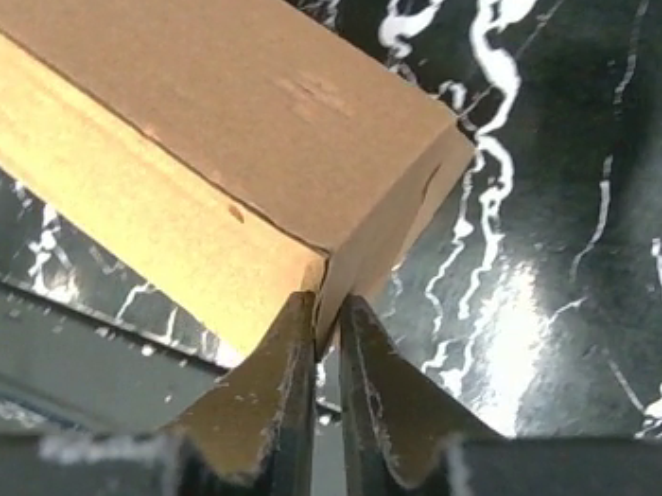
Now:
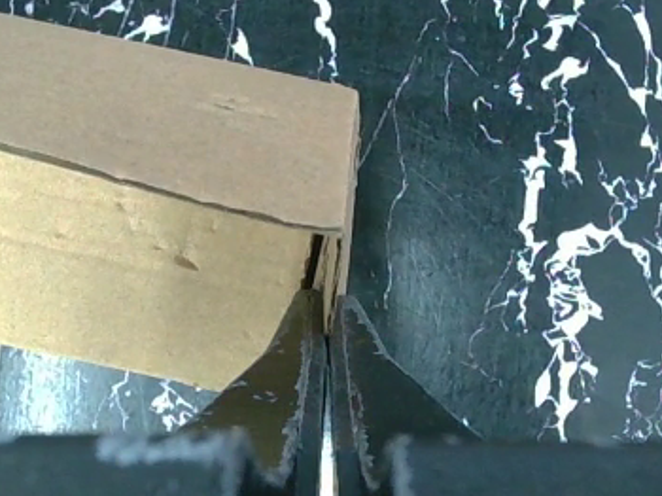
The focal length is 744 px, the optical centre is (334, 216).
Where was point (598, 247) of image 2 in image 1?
out of view
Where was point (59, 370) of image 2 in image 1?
hidden
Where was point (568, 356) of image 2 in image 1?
out of view
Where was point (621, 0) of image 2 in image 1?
out of view
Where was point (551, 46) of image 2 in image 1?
out of view
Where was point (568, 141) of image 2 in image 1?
out of view
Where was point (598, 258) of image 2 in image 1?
out of view
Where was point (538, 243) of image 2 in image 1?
out of view
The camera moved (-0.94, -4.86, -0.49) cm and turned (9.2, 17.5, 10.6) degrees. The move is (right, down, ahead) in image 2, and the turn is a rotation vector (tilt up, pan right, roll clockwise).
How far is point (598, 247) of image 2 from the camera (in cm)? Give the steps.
Match in image 1: out of view, so can't triangulate
Depth ~ 33.4 cm
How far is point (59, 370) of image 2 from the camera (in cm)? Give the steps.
Match in image 1: hidden, so can't triangulate
Depth ~ 33.0 cm
